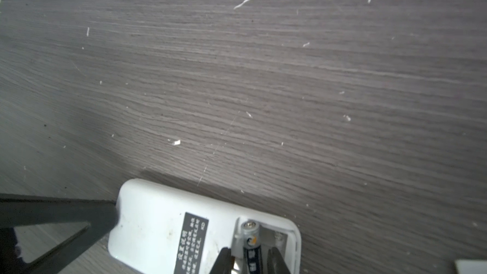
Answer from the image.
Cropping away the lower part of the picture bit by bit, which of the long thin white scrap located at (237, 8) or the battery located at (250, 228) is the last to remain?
the long thin white scrap
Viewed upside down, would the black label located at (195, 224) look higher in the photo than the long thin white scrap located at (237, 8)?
yes
